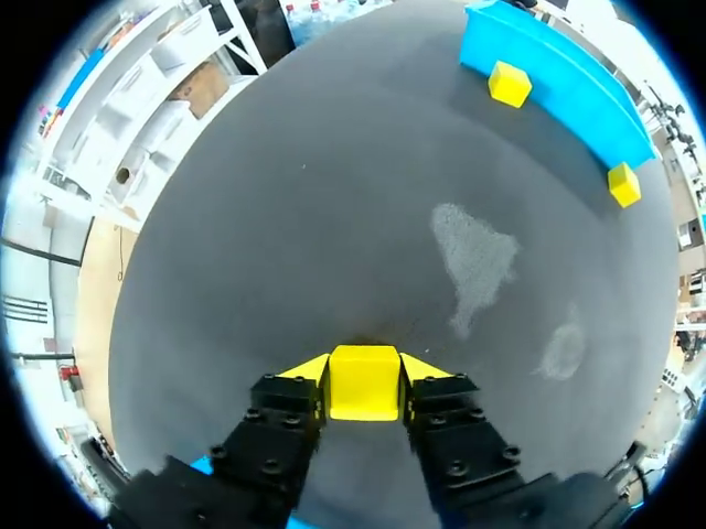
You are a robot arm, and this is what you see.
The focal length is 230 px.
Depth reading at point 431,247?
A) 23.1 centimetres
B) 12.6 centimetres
B)
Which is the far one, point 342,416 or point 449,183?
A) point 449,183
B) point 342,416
A)
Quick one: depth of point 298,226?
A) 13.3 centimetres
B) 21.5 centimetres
A)
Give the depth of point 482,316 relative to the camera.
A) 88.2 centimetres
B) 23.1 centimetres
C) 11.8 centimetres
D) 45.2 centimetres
C)
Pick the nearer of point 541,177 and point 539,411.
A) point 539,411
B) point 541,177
A)
